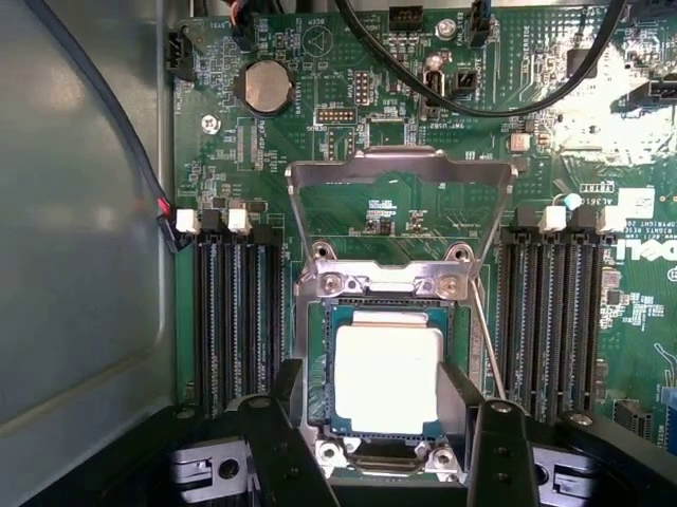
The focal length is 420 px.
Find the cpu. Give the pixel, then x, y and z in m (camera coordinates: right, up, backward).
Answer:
[386, 364], at (0.019, -0.043, -0.166)

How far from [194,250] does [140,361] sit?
0.159 ft

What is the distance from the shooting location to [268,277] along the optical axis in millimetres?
175

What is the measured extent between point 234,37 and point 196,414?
139mm

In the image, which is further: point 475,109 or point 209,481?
point 475,109

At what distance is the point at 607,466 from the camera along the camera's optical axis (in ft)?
0.284

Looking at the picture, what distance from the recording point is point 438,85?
154 mm

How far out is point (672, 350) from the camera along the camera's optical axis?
16.5 cm

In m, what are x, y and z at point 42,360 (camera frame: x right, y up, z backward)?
(-0.081, -0.028, -0.113)

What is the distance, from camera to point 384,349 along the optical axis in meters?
0.166

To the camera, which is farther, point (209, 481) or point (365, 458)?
point (365, 458)

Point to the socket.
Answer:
(329,354)

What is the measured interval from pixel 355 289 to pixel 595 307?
9.5cm

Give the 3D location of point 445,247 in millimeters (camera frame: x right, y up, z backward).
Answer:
(44, 4, -170)

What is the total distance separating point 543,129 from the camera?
6.45 inches

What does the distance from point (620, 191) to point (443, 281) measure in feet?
0.256

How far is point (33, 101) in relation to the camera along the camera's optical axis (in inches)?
4.24

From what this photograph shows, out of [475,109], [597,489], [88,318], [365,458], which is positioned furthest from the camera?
[365,458]

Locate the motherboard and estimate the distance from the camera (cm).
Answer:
(348, 63), 16.9 cm

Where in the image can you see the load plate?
(401, 164)

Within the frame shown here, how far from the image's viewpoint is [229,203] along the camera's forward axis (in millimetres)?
176
